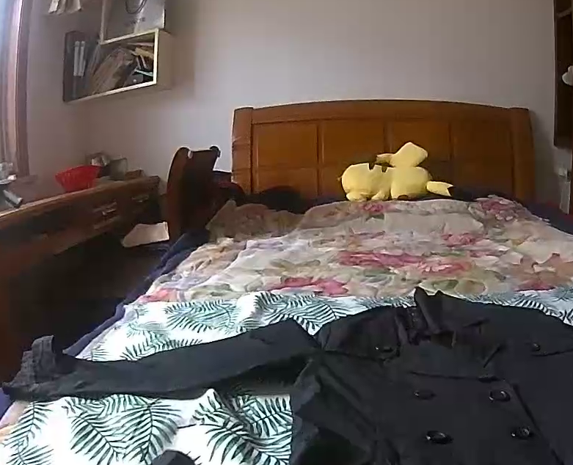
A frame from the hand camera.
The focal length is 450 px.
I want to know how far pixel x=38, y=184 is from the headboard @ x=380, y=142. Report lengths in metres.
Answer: It comes to 1.62 metres.
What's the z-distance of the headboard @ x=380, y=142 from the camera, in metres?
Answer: Roughly 2.12 metres from the viewpoint.
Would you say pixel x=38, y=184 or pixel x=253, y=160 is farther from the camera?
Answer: Pixel x=253, y=160.
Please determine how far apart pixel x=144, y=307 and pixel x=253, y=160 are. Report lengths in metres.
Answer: Straight line: 1.35 metres.
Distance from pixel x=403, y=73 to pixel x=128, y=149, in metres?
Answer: Somewhere around 1.50 metres.
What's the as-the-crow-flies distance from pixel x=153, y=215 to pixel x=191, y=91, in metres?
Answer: 0.69 metres
